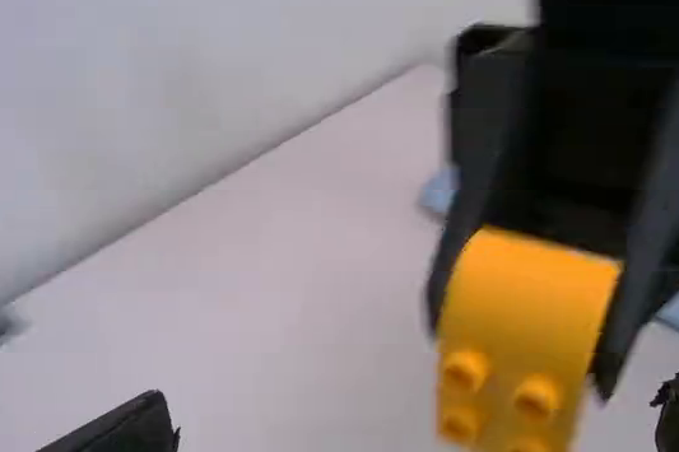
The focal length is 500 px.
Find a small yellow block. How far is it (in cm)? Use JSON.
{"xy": [520, 313], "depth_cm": 9.7}
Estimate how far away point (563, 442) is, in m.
0.10
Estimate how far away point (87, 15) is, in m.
0.36
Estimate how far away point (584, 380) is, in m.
0.09
